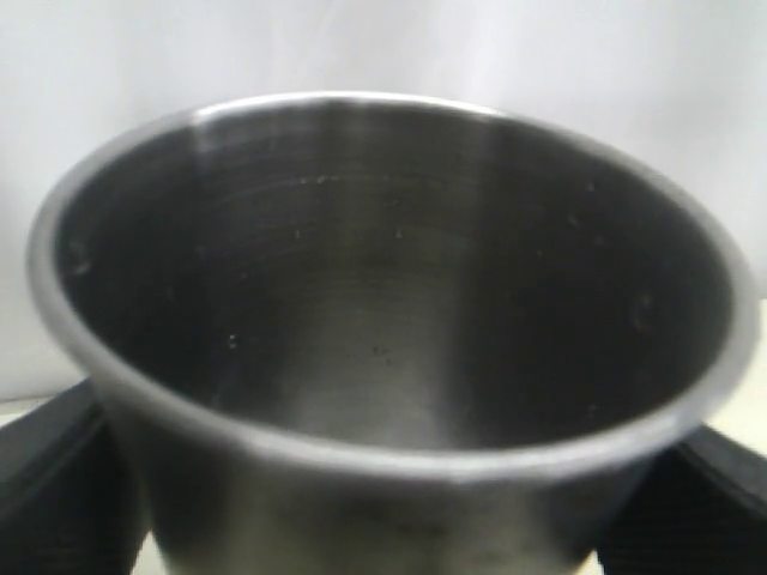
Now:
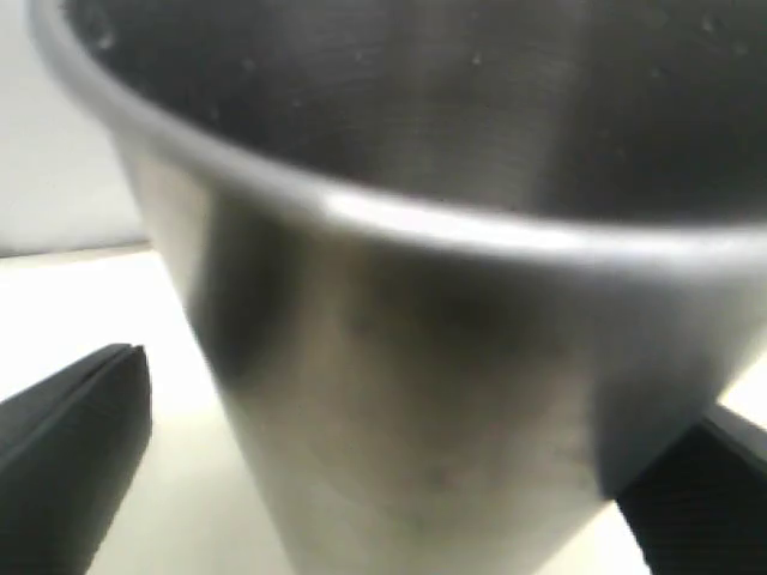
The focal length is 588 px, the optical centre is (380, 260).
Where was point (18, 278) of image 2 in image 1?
out of view
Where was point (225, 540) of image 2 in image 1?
out of view
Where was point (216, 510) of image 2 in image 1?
out of view
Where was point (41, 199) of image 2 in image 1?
out of view
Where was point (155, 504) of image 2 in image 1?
out of view
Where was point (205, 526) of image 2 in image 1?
out of view
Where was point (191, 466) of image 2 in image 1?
out of view
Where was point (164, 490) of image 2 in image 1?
out of view
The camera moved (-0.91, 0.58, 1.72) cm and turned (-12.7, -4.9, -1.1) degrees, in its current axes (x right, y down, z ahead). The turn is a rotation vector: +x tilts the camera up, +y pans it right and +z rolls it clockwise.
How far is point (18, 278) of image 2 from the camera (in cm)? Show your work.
Match in image 1: out of view, so can't triangulate
Depth by eye ≈ 21.7 cm
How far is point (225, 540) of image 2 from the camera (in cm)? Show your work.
Match in image 1: out of view, so can't triangulate
Depth by eye ≈ 15.4 cm
